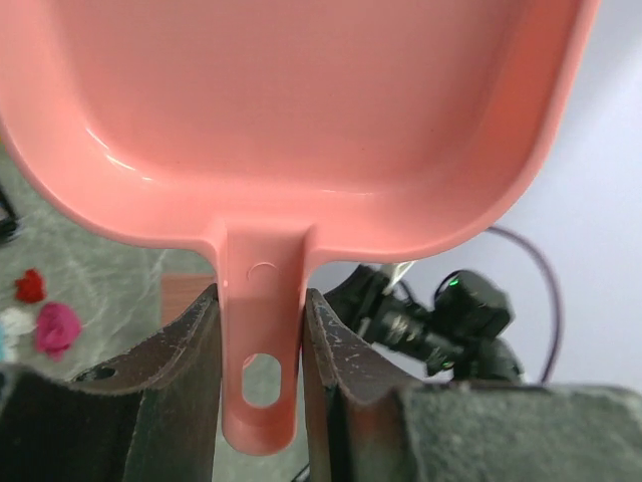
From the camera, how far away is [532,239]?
32.92 inches

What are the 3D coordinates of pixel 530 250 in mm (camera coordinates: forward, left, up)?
(831, -384, -18)

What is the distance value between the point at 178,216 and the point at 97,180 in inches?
1.04

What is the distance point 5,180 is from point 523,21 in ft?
2.143

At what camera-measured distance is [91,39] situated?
0.383 ft

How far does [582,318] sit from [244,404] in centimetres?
83.8

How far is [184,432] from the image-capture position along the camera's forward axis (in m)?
0.079

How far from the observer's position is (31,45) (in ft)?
0.355

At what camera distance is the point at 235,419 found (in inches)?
5.64

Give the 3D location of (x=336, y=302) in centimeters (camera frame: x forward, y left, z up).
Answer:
(49.0, -1.6, -6.9)

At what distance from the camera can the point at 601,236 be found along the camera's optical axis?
2.610ft

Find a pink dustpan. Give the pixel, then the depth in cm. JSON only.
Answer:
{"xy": [283, 110], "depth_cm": 12.7}

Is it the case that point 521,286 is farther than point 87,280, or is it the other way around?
point 521,286

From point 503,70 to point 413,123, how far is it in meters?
0.026

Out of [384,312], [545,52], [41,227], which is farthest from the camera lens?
[41,227]

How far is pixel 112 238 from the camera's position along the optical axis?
0.115 m

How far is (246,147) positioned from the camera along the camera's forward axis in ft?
0.431

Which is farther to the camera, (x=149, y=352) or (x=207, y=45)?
(x=207, y=45)
